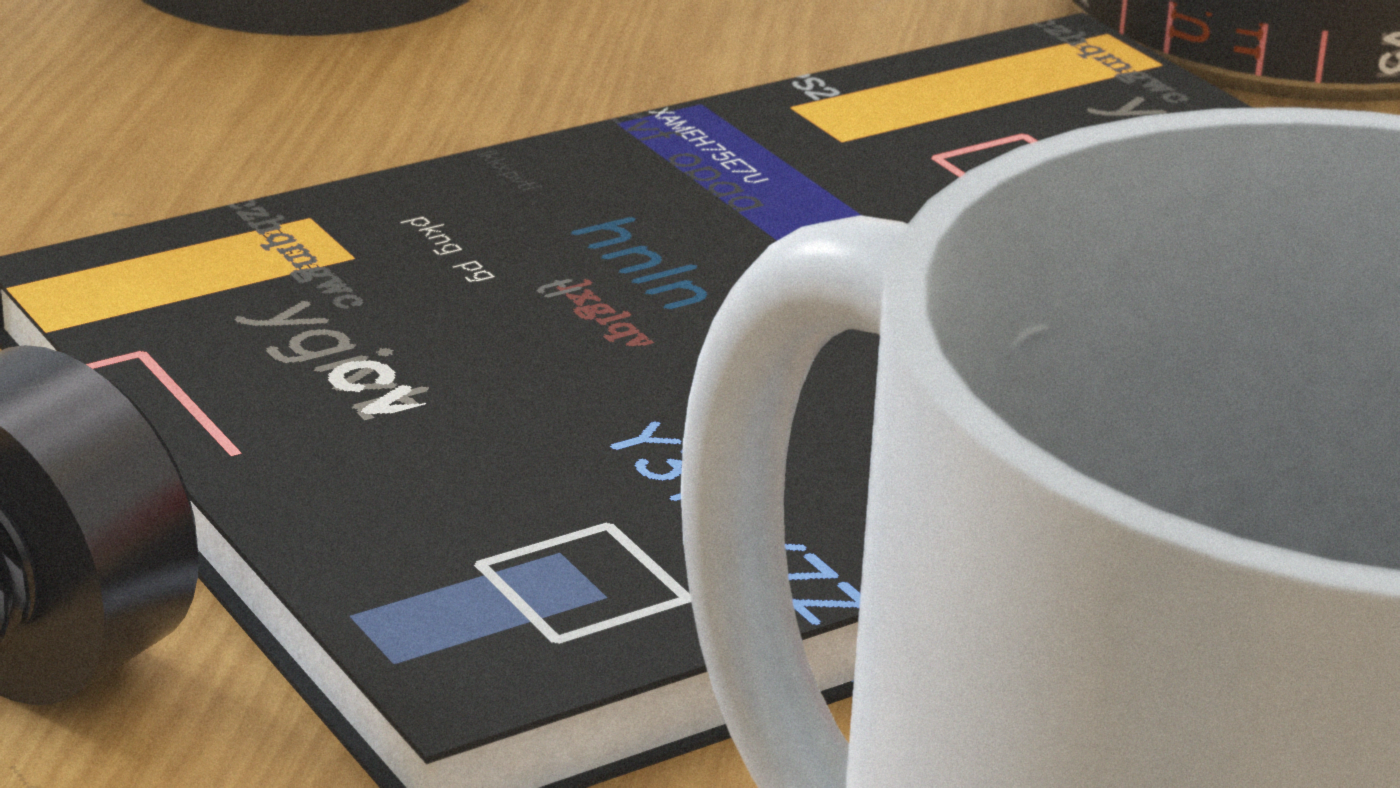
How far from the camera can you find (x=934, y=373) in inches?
8.67

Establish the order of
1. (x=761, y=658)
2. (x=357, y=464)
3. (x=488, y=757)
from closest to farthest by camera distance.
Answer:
(x=761, y=658) → (x=488, y=757) → (x=357, y=464)

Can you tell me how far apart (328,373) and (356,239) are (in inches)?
1.50

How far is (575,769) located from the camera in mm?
344

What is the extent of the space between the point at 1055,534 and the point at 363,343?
21.0cm

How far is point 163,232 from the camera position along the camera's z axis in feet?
1.417

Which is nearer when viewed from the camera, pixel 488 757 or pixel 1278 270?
pixel 1278 270

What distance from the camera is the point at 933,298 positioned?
0.241 m

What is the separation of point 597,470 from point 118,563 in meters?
0.068

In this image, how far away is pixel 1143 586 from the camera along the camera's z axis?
20.5cm

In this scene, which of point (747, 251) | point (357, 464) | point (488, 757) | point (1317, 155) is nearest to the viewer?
point (1317, 155)

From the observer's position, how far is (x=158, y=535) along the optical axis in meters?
0.341

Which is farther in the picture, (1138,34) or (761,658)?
(1138,34)

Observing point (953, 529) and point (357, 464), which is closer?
point (953, 529)

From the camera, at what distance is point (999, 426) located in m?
0.214

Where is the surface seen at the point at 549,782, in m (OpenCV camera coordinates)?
(-0.017, 0.043, 0.342)

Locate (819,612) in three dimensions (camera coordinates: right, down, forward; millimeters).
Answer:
(14, 25, 355)

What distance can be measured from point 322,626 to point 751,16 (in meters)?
0.215

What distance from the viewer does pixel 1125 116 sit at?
0.478m

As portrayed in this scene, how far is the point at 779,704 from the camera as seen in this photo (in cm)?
29.9

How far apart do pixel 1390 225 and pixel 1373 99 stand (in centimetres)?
25.8

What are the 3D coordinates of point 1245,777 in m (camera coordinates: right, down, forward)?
(0.036, 0.026, 0.207)

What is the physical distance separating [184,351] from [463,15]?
0.145 metres
